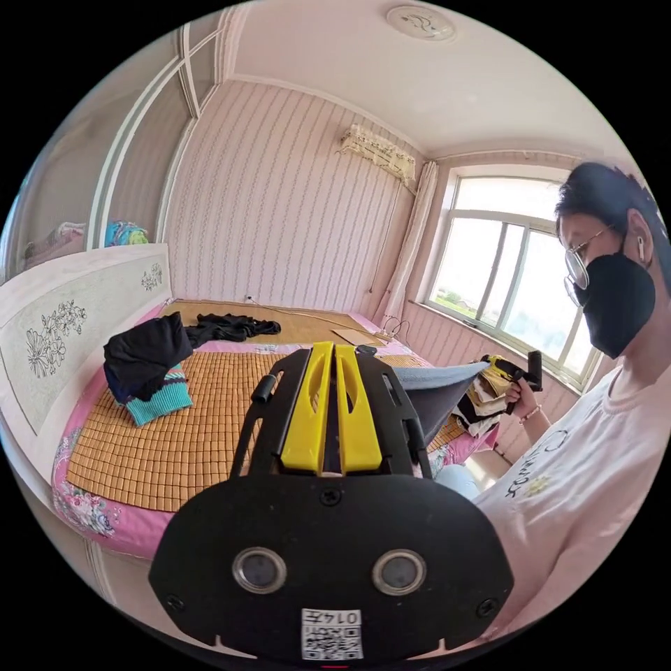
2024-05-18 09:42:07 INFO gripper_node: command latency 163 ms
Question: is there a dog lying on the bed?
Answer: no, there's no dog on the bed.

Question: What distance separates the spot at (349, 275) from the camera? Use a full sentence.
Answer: The distance between the lens and the spot at (349, 275) is 239 cm.

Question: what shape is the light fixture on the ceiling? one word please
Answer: round

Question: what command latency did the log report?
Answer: the log reported a command latency of 163 ms.

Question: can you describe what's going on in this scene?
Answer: someone in a mask and glasses is handling clothes by a bed in a bright bedroom, using hand-held grippers. some clothes are piled on the bed, which has a woven mat over pink bedding. the walls are striped and daylight comes in from the side.

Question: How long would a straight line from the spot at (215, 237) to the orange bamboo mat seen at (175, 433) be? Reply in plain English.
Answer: Straight-line distance, the spot at (215, 237) to the orange bamboo mat seen at (175, 433): 168 cm.

